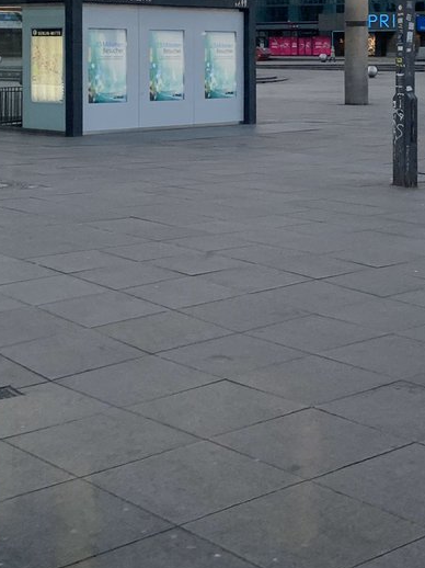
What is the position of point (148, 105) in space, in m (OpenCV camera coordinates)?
(-1.29, -3.57, 24.49)

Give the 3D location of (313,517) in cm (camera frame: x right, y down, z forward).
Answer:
(41, 94, 506)

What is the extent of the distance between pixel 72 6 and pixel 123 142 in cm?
270

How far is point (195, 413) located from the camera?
639 centimetres

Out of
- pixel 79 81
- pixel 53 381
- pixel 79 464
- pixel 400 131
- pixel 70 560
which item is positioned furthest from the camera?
pixel 79 81

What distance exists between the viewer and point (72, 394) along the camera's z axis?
675cm

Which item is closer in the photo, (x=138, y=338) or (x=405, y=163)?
(x=138, y=338)

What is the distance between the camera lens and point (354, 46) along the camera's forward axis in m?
35.3

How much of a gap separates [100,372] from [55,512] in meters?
2.10

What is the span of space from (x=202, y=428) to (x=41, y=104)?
18.8 metres

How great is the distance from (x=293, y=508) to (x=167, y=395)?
1699 millimetres

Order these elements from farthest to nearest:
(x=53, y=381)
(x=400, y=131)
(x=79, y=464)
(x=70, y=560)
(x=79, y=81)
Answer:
(x=79, y=81) → (x=400, y=131) → (x=53, y=381) → (x=79, y=464) → (x=70, y=560)

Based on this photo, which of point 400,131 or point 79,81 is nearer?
point 400,131

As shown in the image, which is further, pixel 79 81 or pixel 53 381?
pixel 79 81

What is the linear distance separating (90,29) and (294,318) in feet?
51.2

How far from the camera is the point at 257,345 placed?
25.4 ft

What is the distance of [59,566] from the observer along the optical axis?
15.2ft

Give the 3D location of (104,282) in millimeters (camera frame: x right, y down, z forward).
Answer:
(-843, -17, 9676)

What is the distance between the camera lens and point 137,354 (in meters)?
7.55

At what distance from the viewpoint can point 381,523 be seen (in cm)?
499

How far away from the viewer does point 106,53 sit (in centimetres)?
2358

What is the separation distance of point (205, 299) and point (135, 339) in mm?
1234

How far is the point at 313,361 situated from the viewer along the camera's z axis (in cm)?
739
